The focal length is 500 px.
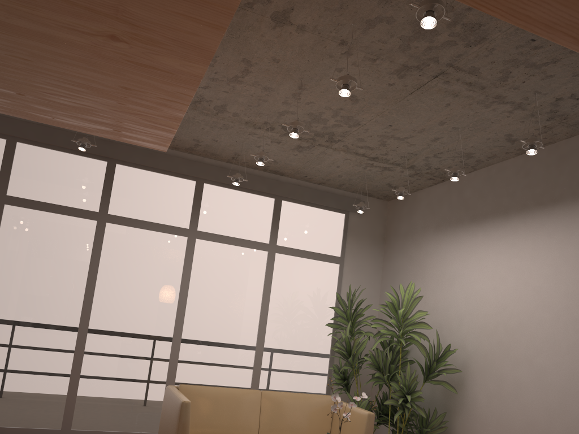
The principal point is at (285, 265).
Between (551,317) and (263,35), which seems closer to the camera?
(263,35)

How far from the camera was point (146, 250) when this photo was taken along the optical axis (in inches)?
226

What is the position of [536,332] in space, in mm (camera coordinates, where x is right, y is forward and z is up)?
(2188, 4361, -587)

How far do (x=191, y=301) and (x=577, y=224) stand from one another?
13.2 feet

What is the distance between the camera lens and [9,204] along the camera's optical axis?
526 cm

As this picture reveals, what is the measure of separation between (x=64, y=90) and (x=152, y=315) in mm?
3317

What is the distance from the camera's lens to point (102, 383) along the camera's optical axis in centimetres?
546

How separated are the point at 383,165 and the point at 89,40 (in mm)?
3897

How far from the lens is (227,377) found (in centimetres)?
597

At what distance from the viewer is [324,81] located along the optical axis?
3.90 m

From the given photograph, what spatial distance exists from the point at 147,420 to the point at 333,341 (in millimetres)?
2469

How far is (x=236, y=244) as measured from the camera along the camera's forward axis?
20.1ft

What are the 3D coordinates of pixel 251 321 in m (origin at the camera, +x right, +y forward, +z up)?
(-0.42, 6.13, -0.69)

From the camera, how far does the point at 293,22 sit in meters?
3.20

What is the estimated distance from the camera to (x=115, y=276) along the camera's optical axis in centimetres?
559

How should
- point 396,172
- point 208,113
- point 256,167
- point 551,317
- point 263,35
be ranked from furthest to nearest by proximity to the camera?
point 256,167
point 396,172
point 208,113
point 551,317
point 263,35

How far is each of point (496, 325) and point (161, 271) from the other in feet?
11.9

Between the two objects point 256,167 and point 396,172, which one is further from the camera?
point 256,167

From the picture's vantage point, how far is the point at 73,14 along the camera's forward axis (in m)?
2.05

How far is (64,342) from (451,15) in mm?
4724

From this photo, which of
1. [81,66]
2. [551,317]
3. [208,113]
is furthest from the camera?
[208,113]

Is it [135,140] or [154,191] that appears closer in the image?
[135,140]

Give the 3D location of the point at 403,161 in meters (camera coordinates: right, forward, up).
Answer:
(1.28, 5.41, 1.12)
